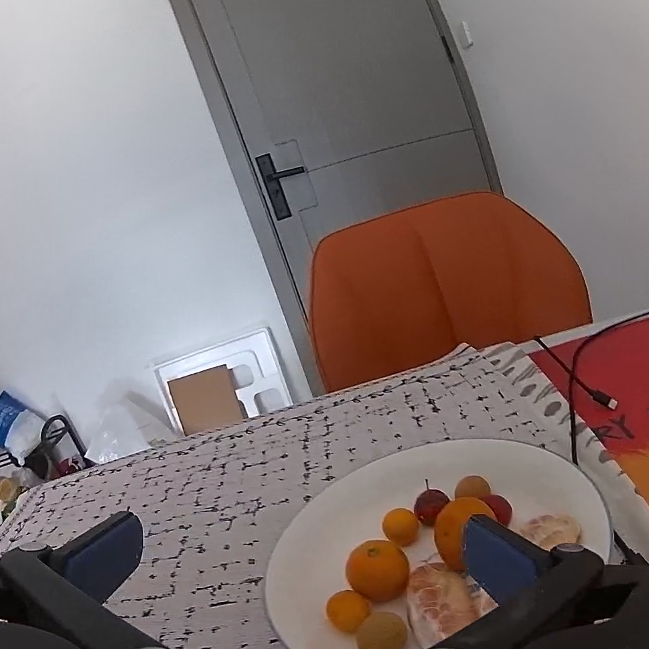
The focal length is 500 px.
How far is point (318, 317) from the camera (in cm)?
74.4
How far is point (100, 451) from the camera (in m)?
1.71
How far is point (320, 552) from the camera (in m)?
0.32
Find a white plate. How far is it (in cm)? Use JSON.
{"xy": [305, 572], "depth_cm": 30.2}
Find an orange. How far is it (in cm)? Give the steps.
Pixel: (376, 569)
Edges: (345, 570), (409, 570)
Size in pixels = 409 - 345 = 64 px
Physical size: about 3.7 cm
Distance = focal length * physical size / size in pixels = 500 * 3.7 / 64 = 28.9 cm
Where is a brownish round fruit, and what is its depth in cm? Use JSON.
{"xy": [384, 633], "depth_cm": 23.9}
